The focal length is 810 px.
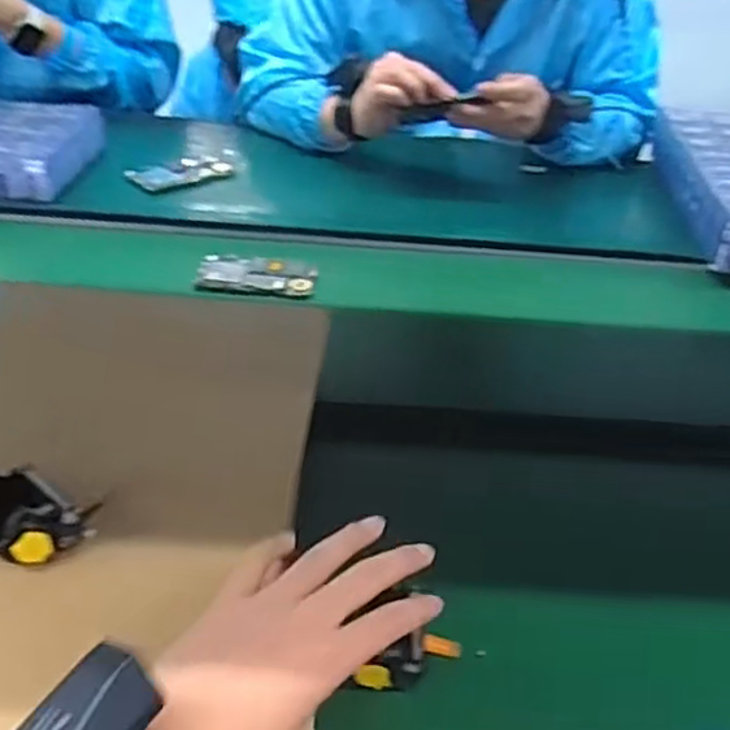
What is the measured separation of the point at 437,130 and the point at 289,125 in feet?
0.769

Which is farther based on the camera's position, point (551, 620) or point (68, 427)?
point (551, 620)

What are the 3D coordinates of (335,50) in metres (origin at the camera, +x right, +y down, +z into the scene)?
(-0.036, -0.430, 1.232)

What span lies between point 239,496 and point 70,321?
19.9 cm

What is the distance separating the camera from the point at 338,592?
422 mm

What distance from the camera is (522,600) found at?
2.418 feet

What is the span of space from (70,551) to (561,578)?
43.1 cm

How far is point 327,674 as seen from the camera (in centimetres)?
38.4

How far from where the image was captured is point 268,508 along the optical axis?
55.7 centimetres

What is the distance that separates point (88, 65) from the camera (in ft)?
4.142

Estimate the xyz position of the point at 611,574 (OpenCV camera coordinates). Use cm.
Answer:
(22.4, 19.0, 70.3)

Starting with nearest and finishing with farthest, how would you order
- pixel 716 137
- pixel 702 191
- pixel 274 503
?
1. pixel 274 503
2. pixel 702 191
3. pixel 716 137

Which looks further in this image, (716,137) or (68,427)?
(716,137)

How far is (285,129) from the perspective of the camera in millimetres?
1192

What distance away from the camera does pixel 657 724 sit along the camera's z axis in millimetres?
647

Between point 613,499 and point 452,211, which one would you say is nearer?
point 613,499

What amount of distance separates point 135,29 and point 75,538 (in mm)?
957

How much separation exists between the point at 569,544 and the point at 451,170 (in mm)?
722

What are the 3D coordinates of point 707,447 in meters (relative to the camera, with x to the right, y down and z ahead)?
(0.308, 0.074, 0.706)

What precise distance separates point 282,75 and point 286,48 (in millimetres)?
54

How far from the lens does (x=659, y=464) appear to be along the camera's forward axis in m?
0.711

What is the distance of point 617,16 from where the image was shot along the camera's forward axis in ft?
3.885

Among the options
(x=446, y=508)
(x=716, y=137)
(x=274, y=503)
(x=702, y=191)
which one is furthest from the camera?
(x=716, y=137)
